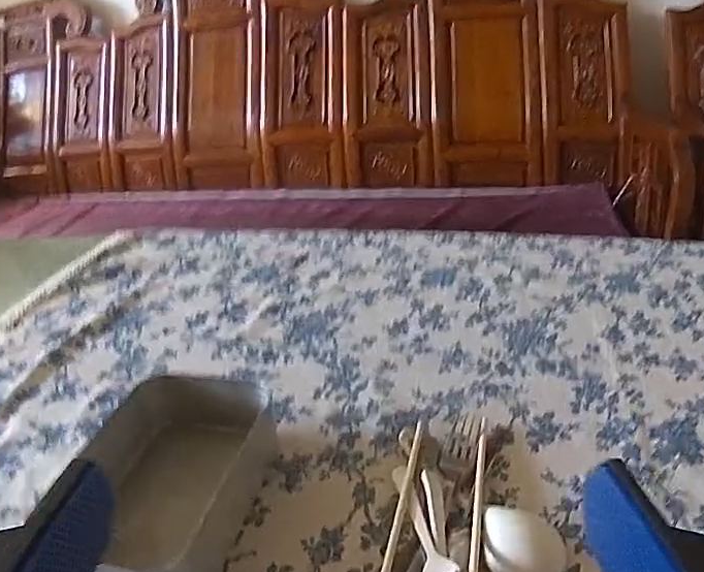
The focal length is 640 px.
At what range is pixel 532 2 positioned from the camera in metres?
1.38

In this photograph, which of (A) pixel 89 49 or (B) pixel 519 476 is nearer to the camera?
(B) pixel 519 476

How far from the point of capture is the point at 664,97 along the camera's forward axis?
1425mm

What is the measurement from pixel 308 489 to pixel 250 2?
4.719 ft

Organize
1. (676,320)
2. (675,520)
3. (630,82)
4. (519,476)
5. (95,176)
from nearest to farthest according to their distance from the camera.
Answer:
1. (675,520)
2. (519,476)
3. (676,320)
4. (630,82)
5. (95,176)

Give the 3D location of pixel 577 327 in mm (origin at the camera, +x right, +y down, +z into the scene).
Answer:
(240, 44, 646)

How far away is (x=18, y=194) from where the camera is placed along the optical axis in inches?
73.73

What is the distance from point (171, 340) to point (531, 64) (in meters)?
1.13

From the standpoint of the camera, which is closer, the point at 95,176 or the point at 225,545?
the point at 225,545

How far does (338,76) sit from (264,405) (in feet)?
3.99

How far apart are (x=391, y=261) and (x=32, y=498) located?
0.54 meters

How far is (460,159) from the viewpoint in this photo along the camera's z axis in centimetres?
150.6

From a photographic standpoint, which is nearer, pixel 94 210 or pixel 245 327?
pixel 245 327

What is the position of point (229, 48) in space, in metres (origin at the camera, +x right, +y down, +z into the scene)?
(-0.326, -0.638, 1.601)

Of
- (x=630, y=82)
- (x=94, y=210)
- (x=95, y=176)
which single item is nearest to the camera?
(x=630, y=82)

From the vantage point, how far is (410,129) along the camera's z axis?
152.2cm

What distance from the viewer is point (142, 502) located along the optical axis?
449 mm

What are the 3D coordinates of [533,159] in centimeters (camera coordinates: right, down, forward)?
(43.3, -30.3, 146.1)

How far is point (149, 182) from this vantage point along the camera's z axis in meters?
1.73

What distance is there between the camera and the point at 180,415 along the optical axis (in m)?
0.53

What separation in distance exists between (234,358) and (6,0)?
1.85m

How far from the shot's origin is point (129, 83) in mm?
1698

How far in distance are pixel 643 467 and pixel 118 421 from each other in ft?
1.36
